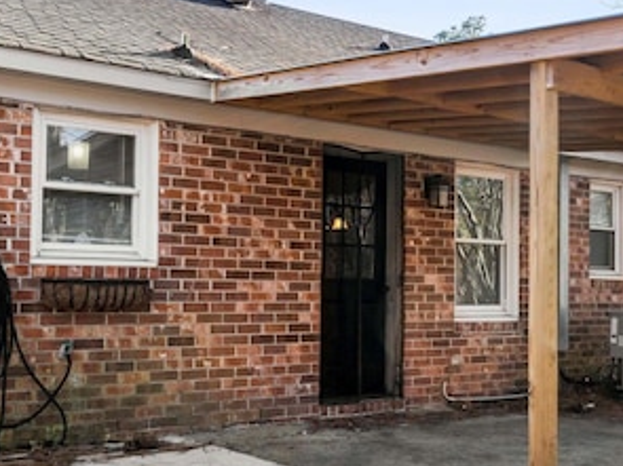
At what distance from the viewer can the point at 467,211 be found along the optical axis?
353 inches

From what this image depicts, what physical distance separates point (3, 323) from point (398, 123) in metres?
3.41

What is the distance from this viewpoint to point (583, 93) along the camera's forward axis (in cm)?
460

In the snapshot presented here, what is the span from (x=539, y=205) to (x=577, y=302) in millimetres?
5802

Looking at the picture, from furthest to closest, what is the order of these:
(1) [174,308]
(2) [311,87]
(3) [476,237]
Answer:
(3) [476,237]
(1) [174,308]
(2) [311,87]

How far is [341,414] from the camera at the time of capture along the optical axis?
7730 mm

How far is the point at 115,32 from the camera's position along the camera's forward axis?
716cm

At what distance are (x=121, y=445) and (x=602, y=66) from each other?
3.96 meters

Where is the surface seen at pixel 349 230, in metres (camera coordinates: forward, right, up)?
(8.31, 0.35, 0.01)

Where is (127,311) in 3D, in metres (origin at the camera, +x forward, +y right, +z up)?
(6.49, -1.34, -0.57)

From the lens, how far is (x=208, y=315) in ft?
22.7

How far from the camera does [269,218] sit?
24.2 ft

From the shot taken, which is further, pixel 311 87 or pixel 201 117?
pixel 201 117

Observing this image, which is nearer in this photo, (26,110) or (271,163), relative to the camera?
(26,110)

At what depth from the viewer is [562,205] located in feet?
29.8

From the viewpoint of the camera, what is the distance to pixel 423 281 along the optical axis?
27.4 ft

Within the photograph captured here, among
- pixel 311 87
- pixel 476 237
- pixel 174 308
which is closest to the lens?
pixel 311 87

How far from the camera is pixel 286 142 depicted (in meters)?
7.50

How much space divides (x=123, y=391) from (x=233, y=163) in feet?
6.54

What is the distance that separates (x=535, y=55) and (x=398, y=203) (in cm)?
394

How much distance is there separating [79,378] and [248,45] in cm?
373

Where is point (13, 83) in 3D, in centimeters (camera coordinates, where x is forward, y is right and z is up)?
(610, -200, 100)

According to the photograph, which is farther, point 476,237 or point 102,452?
point 476,237
